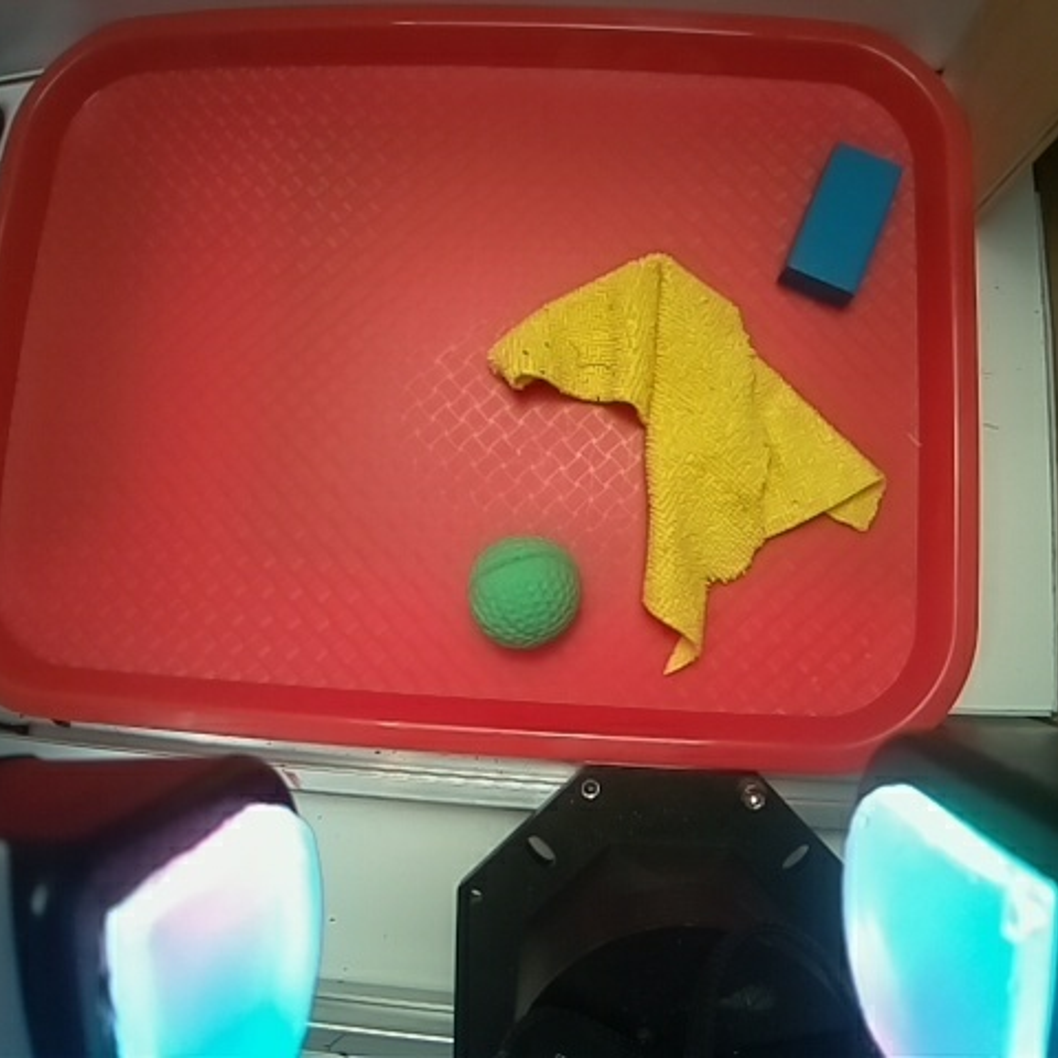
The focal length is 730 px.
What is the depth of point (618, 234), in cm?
30.2
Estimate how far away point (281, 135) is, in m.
0.31
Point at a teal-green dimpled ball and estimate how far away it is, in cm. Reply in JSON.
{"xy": [525, 594], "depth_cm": 25.2}
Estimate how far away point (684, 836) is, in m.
0.26
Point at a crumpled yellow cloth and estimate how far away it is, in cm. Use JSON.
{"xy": [713, 428], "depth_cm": 28.0}
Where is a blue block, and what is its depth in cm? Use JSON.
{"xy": [843, 219], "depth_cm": 29.0}
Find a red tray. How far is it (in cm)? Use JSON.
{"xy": [18, 331], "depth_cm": 30.1}
